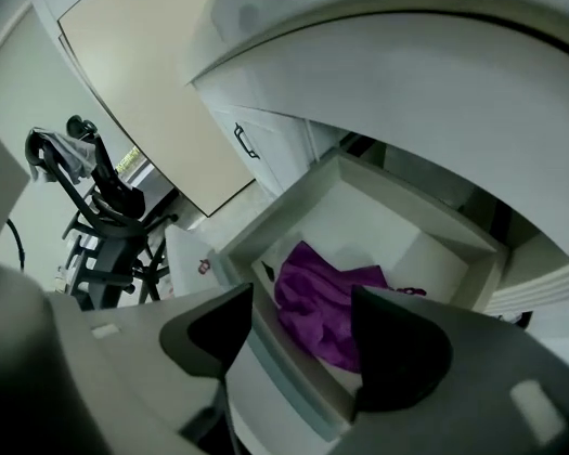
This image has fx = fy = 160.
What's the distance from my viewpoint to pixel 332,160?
0.217 meters.

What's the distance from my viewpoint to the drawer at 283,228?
0.253 meters.

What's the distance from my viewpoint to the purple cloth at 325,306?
0.184 meters.

